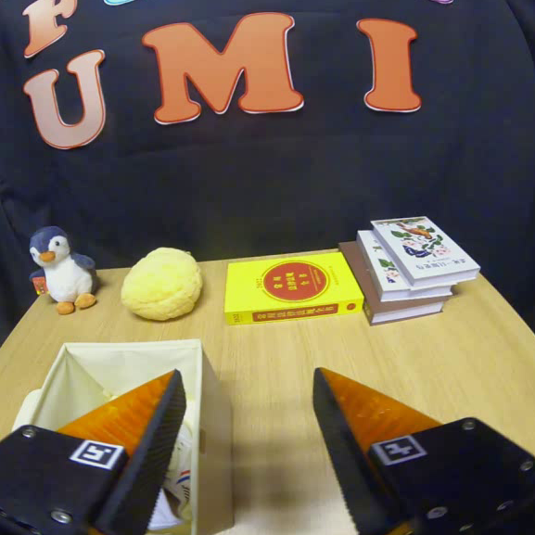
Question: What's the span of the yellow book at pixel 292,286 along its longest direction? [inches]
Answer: 10.0 in.

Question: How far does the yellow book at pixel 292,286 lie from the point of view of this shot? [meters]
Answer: 0.568 m.

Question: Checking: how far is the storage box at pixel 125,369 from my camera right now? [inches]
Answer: 13.1 in.

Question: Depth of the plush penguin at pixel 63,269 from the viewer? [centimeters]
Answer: 60.0 cm.

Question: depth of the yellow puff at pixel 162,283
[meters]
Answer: 0.537 m.

